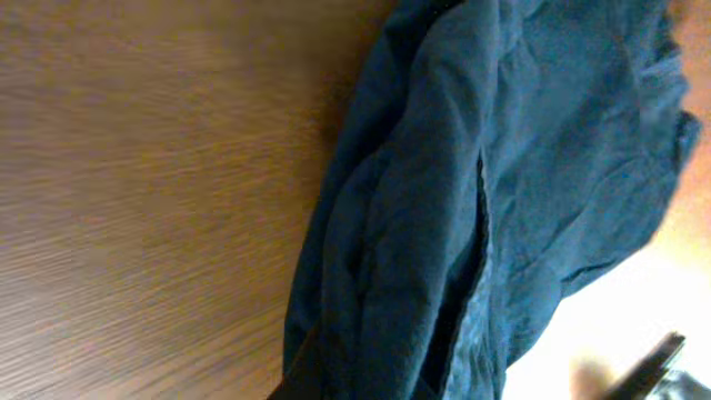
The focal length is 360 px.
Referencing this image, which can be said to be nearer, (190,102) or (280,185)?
(190,102)

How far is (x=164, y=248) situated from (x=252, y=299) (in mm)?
45

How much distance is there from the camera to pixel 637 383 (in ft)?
1.616

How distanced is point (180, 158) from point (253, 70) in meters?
0.044

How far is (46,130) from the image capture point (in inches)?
4.39

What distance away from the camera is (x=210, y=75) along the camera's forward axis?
0.438 feet

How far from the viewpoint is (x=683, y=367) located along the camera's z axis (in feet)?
1.707

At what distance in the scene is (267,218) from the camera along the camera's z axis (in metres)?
0.159

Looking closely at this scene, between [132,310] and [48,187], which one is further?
[132,310]

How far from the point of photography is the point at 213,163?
14.2 centimetres

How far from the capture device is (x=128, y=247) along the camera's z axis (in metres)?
0.132

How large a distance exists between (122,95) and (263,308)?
10.4 cm

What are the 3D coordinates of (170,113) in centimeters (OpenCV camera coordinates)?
(-6.7, -3.1, 12.9)

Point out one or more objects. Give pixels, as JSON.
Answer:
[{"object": "navy cloth", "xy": [500, 167]}]

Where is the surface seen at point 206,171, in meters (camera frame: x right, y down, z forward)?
(-0.059, -0.011, 0.141)

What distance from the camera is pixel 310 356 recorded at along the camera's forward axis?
0.222ft

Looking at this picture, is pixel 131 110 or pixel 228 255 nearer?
pixel 131 110

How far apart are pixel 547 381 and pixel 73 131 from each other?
0.425 metres
